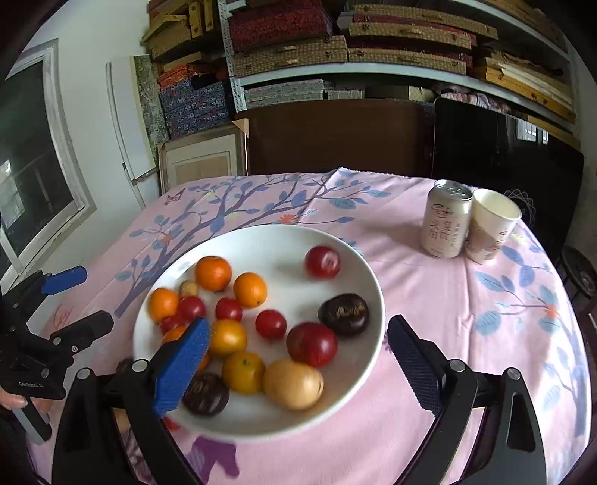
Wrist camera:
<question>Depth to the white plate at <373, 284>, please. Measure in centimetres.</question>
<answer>approx. 20.8 centimetres</answer>
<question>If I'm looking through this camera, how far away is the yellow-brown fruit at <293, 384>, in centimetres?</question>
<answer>approx. 13.6 centimetres</answer>
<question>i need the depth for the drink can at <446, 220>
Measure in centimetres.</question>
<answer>approx. 23.1 centimetres</answer>
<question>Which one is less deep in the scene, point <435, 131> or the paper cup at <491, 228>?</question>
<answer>the paper cup at <491, 228></answer>
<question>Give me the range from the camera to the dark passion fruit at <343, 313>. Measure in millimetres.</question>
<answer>approx. 193 millimetres</answer>
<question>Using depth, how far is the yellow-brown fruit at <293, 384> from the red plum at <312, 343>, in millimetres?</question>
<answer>approx. 35 millimetres</answer>
